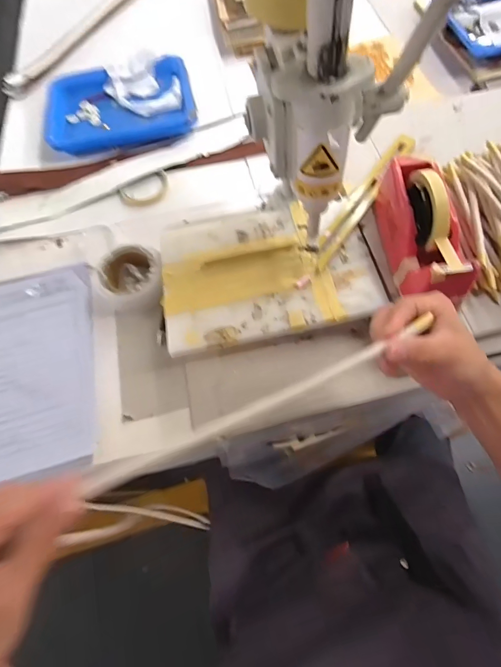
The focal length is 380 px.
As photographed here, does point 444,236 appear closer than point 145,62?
Yes

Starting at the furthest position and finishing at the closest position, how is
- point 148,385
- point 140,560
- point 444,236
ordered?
point 140,560
point 148,385
point 444,236

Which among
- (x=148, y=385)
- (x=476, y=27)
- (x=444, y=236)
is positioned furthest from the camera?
(x=476, y=27)

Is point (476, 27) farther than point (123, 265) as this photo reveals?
Yes

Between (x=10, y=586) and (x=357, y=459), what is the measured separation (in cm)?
68.3

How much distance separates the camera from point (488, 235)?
46.2 cm

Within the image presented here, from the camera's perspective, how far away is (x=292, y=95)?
0.957 ft

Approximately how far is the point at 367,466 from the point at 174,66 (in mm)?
872

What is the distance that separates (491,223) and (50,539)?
54.8 centimetres

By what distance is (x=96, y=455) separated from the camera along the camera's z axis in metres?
0.516

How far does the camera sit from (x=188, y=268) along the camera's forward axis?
0.538 metres

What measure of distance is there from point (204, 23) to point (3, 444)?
3.061ft

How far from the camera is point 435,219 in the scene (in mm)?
414

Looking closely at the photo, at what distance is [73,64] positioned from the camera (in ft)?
2.633

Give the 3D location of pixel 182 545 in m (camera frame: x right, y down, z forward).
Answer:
(-0.102, 0.322, 0.646)

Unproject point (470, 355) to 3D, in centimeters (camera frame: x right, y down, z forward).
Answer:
(19.7, 1.7, 32.8)

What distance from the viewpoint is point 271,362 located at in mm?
545

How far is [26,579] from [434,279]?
16.93 inches

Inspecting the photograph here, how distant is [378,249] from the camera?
523mm

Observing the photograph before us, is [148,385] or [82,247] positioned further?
[82,247]

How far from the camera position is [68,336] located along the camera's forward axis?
582 millimetres

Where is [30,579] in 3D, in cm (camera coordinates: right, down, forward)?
(-13.5, 15.0, 26.9)

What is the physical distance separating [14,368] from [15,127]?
1.609 feet
